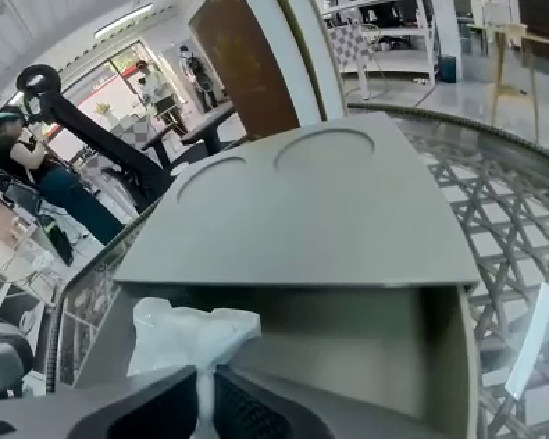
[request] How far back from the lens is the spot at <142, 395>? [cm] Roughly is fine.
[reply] It's about 5 cm away.
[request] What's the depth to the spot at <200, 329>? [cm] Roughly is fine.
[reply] The spot at <200, 329> sits about 9 cm away.
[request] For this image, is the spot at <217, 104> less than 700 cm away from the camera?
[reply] yes
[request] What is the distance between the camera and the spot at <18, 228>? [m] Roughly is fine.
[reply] Its depth is about 1.87 m.
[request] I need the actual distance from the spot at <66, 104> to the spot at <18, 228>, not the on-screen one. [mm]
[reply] About 3899 mm.
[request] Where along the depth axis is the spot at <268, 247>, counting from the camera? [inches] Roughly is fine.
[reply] Depth: 5 in.
